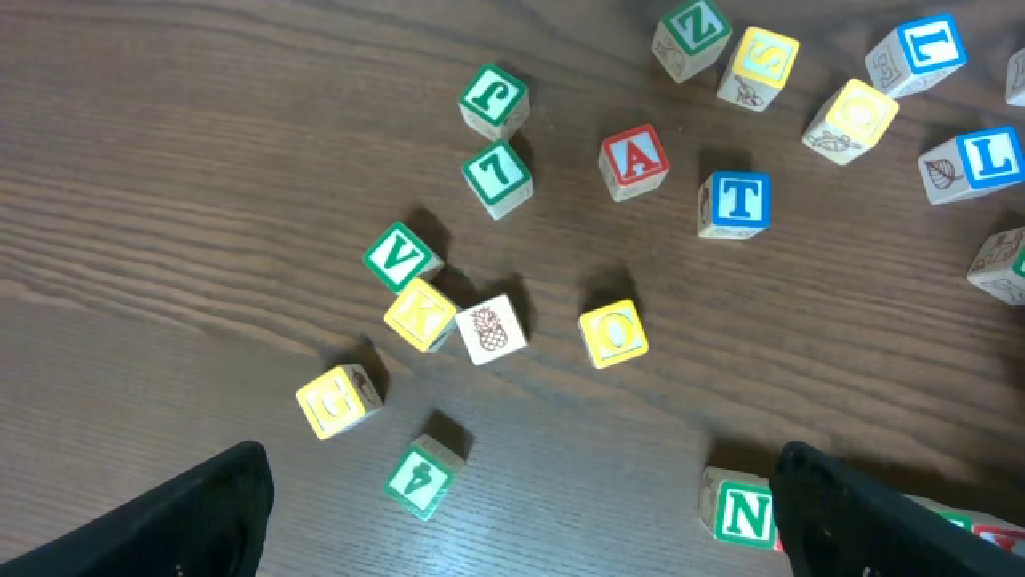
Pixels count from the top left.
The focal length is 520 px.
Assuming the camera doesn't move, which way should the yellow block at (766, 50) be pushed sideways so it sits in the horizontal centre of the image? left
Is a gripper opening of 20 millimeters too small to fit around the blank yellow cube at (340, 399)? yep
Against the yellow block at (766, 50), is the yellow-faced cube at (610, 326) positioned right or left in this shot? left
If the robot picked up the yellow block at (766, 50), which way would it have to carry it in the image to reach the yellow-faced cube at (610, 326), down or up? down
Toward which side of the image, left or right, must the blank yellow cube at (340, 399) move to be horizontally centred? right
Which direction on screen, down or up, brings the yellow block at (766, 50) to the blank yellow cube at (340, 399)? down
